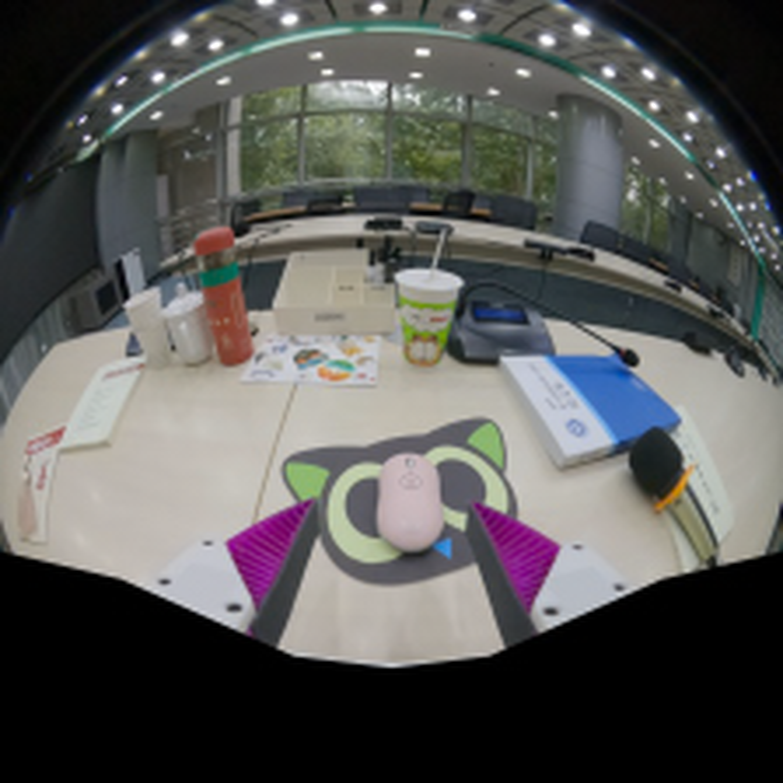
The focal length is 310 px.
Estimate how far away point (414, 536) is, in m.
0.226
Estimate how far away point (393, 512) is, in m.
0.241
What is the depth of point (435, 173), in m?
4.134
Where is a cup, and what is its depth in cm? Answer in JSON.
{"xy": [428, 298], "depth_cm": 37.9}
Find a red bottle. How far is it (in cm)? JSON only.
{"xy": [218, 274], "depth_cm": 36.6}
